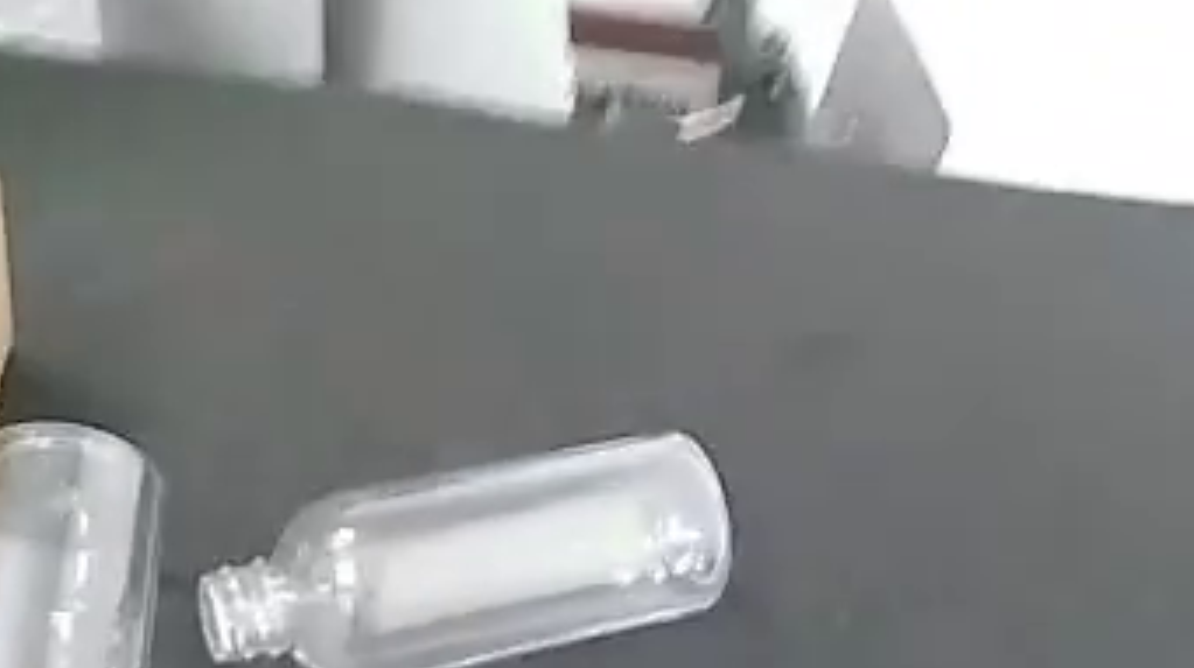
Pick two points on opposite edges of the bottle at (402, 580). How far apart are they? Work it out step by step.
Real size ~ 11.6 cm
Endpoints: (205, 618), (728, 520)
Size in the image = sqrt((728 - 205)**2 + (618 - 520)**2) = 532 px
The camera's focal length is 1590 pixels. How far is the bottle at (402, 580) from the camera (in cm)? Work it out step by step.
Depth = focal length * real size / size in the image = 1590 * 11.6 / 532 = 34.7 cm
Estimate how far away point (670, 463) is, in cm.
37.2
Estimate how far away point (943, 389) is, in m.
0.431
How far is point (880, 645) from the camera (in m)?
0.367
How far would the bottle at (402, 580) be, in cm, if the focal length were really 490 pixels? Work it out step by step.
Depth = focal length * real size / size in the image = 490 * 11.6 / 532 = 10.7 cm
